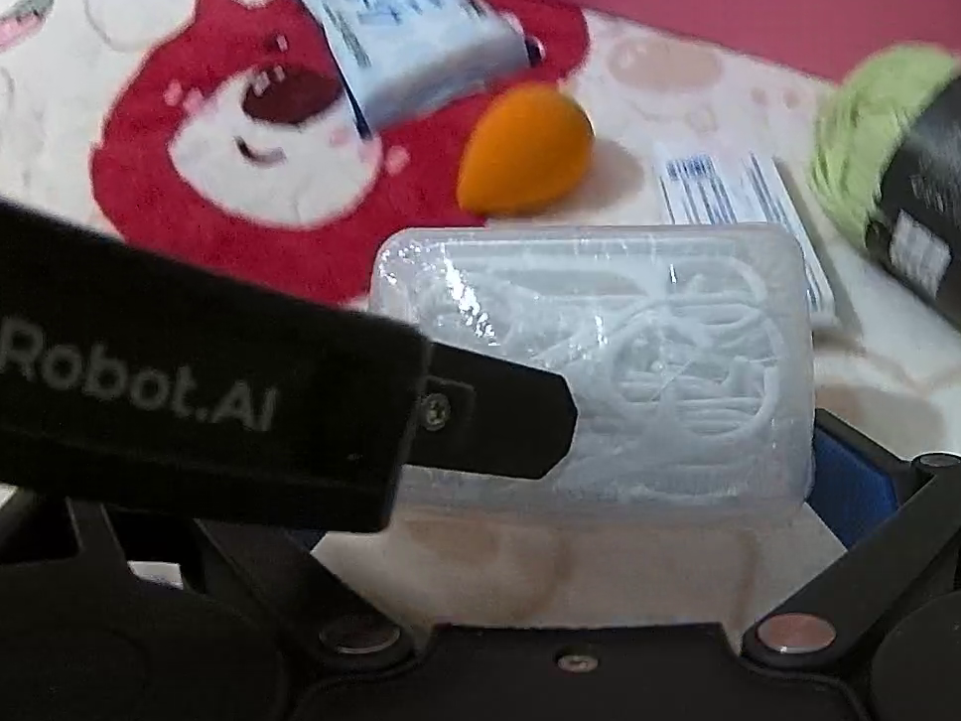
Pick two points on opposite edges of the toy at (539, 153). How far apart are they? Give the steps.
True size ≈ 4.4 cm
Opposite edges: (468, 142), (590, 162)
Size in pixels = √((590 − 468)² + (162 − 142)²) = 124 px
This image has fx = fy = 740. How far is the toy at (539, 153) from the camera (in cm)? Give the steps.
Distance = focal length × true size / size in pixels = 740 × 4.4 / 124 = 26.3 cm
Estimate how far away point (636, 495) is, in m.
0.119
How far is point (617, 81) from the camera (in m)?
0.306
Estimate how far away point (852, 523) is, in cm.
10.1
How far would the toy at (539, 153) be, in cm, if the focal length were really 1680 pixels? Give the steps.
Distance = focal length × true size / size in pixels = 1680 × 4.4 / 124 = 59.6 cm
